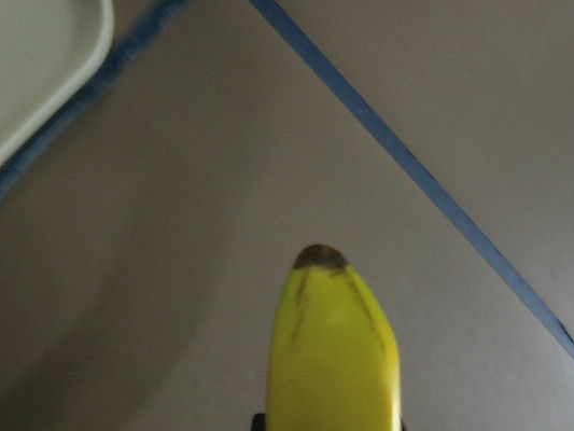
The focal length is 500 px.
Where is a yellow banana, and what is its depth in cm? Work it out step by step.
Location: (333, 366)
Edge pixels: (272, 337), (393, 337)
Size in the image = 393 − 272 = 121 px
Real size ≈ 3.1 cm
Depth = focal length × real size ÷ size in the image = 500 × 3.1 ÷ 121 = 12.8 cm
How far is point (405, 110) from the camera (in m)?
0.26
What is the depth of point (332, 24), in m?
0.25
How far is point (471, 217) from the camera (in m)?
0.27
